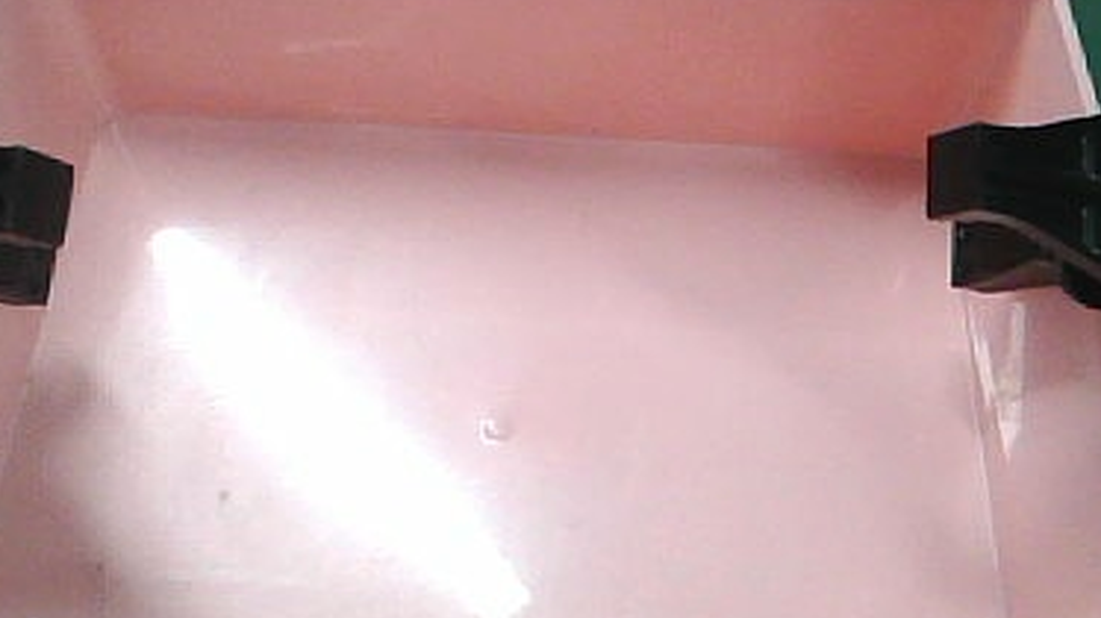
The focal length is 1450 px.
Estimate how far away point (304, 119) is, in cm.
51.1
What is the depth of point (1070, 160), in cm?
33.5
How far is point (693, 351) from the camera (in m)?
0.46
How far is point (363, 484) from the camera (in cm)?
43.8
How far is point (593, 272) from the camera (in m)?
0.48
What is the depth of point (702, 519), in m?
0.43
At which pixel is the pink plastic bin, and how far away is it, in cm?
(475, 372), 45.9 cm
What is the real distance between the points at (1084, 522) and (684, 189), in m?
0.17
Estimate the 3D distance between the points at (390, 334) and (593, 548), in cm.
9.5
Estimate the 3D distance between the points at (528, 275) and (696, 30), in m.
0.10
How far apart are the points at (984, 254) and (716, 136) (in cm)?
12.0
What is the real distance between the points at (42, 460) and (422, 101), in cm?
16.8
